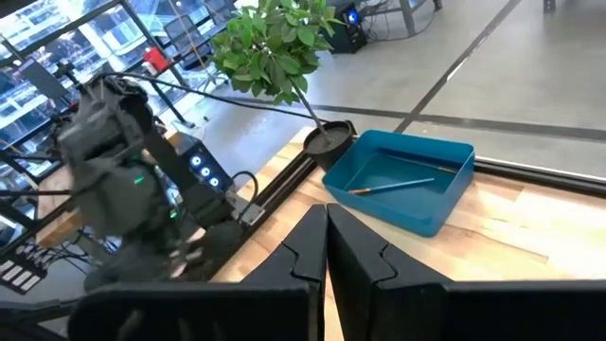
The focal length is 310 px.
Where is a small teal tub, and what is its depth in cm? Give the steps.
Position in the image: (388, 159)
Edges: (347, 151), (460, 196)
Apparent span = √((460 - 347)² + (196 - 151)²) = 122 px
Real span ≈ 25.7 cm
Distance from the camera = focal length · real span / apparent span = 310 · 25.7 / 122 = 65.3 cm
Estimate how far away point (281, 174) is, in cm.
84.1
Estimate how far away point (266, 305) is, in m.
0.033
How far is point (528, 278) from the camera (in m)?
0.422
